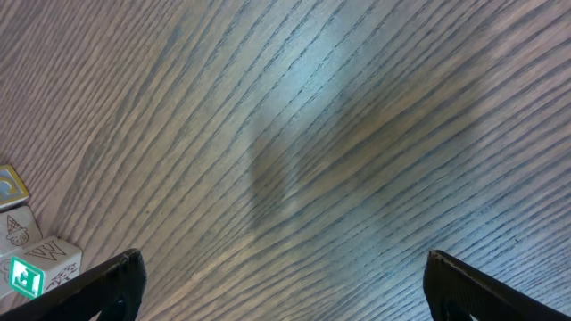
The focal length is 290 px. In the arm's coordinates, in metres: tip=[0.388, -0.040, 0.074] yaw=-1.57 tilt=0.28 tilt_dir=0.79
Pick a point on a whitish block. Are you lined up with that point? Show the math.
Whitish block: at (20, 234)
Spot straight below the gripper: (311, 186)
Gap right in the picture ≈ -0.226 m
Gap up in the picture ≈ -0.054 m
Picture right, in the arm's axes = (cos(yaw), sin(yaw)) = (cos(-1.57), sin(-1.57)) = (0.001, -1.000)
Picture up, in the arm's axes = (-sin(yaw), cos(yaw)) = (1.000, 0.001)
Move = gap right × picture right + gap up × picture up = -0.226 × (0.001, -1.000) + (-0.054) × (1.000, 0.001) = (-0.054, 0.226) m
New position = tip + move = (0.388, -0.040) + (-0.054, 0.226) = (0.334, 0.186) m
Length of the move = √((-0.054)² + 0.226²) = 0.232 m
Lined up (within 0.02 m)? 0.232 ≥ 0.02, so no
